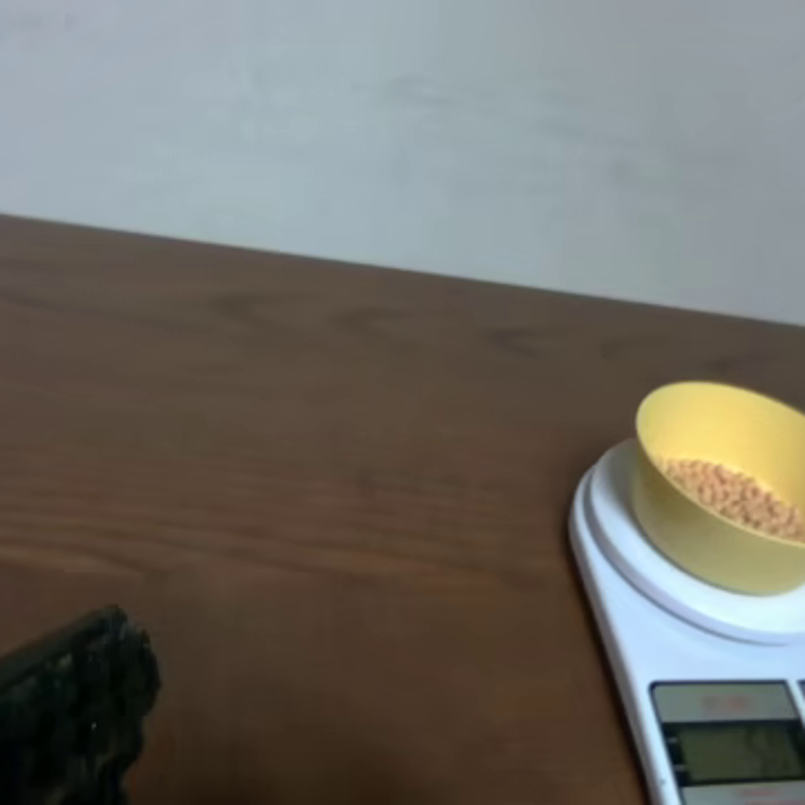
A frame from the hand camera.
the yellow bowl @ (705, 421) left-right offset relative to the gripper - 11 cm right
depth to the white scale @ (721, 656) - 31 cm
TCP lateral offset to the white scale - 10 cm right
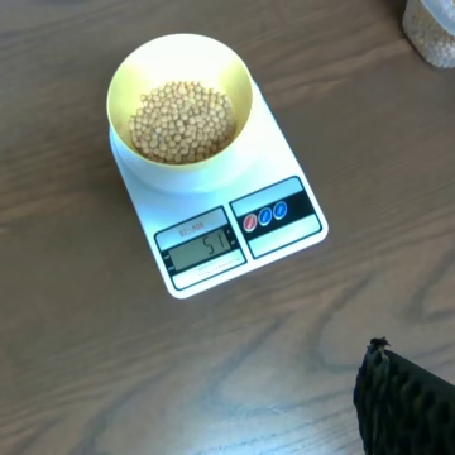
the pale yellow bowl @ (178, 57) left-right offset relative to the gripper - 1 cm right
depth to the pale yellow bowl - 36 cm
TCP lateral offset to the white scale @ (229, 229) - 5 cm right
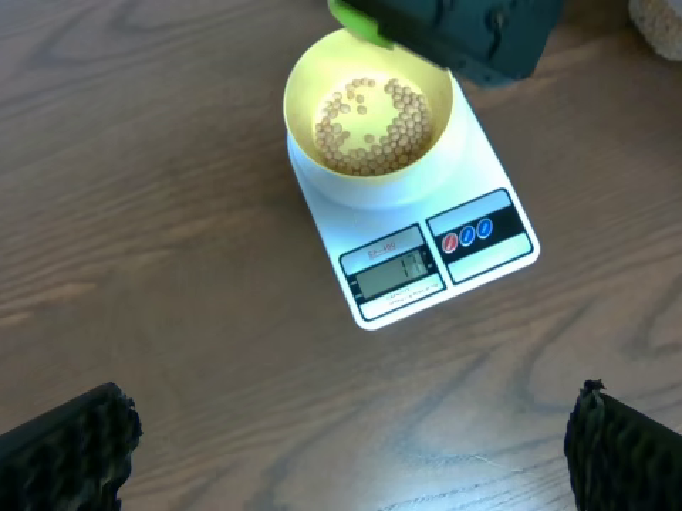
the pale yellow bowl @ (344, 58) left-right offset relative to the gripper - 1 cm left
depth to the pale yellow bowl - 35 cm
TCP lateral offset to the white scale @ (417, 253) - 5 cm right
